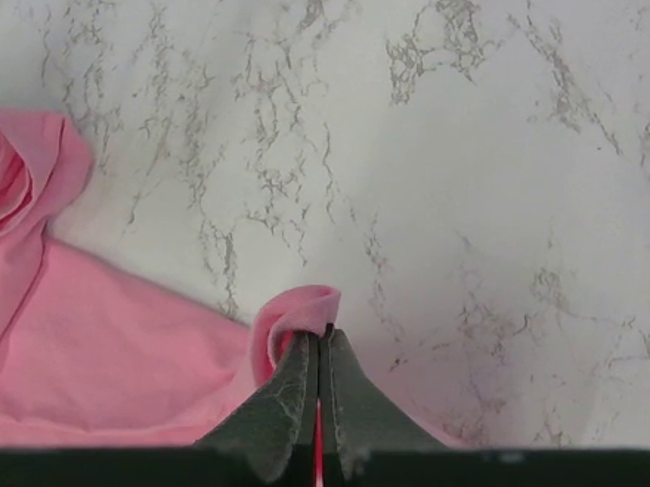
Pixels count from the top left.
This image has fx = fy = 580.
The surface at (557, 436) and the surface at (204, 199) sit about 27 cm from each other.
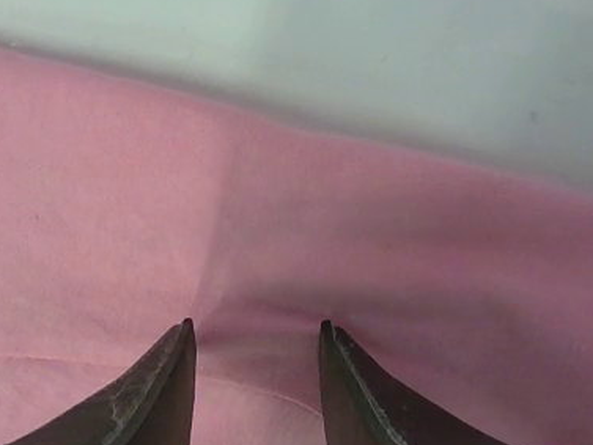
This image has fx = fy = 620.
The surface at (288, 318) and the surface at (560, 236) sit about 6 cm from each other.
